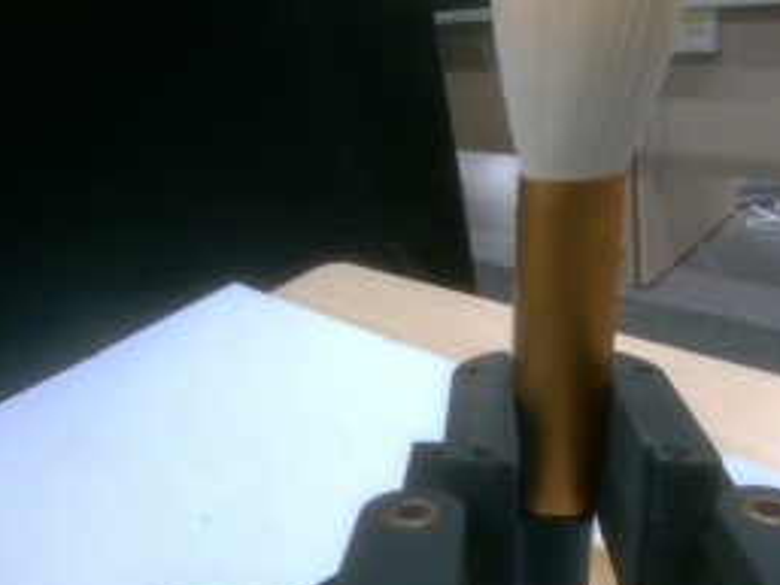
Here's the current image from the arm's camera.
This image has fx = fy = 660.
Would you mind estimating how wide the gold ferrule is?
14 millimetres
real length of the gold ferrule?
A. 47 millimetres B. 94 millimetres C. 188 millimetres
A.
Quick one: depth of the gold ferrule?
A. 85 millimetres B. 147 millimetres
A.
